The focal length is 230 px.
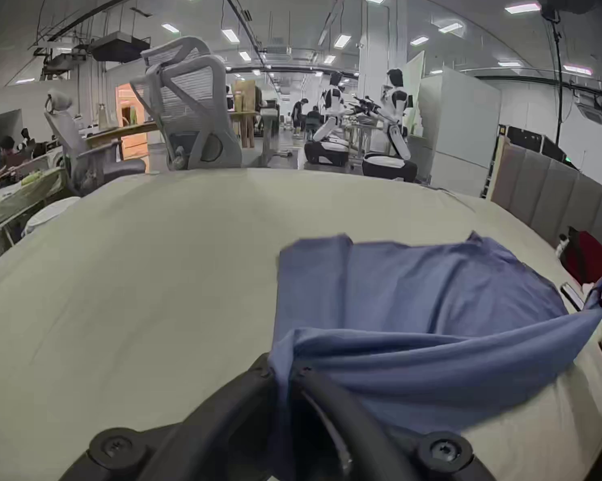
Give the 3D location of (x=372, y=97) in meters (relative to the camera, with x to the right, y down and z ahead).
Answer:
(1.744, -3.392, 4.687)

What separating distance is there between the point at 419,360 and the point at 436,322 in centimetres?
13.0

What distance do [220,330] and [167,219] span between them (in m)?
0.36

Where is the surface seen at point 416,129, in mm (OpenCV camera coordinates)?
(1705, -1636, 2902)

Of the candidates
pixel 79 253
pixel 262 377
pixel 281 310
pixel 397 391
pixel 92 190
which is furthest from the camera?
pixel 92 190

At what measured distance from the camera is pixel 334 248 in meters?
0.37

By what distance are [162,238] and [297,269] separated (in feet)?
0.91

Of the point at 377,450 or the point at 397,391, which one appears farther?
the point at 397,391

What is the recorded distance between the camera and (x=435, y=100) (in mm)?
2426

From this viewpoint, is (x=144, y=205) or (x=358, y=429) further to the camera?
(x=144, y=205)

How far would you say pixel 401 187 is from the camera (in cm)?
87.2

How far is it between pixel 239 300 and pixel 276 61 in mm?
8156

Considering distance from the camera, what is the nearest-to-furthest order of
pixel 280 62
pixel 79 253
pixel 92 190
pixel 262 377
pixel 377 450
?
pixel 377 450 → pixel 262 377 → pixel 79 253 → pixel 92 190 → pixel 280 62

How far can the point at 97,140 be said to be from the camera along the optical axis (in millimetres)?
1344

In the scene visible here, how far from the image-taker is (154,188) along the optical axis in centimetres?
68.4

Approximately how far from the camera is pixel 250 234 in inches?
16.85

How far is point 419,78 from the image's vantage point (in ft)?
8.66

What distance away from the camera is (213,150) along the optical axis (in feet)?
3.05

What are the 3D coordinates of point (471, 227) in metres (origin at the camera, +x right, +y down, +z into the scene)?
(0.526, -0.048, 0.590)

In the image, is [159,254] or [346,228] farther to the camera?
[346,228]

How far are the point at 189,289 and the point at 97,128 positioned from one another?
7.398 ft

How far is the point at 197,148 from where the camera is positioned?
87.8cm

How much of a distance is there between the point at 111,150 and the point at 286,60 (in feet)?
22.54
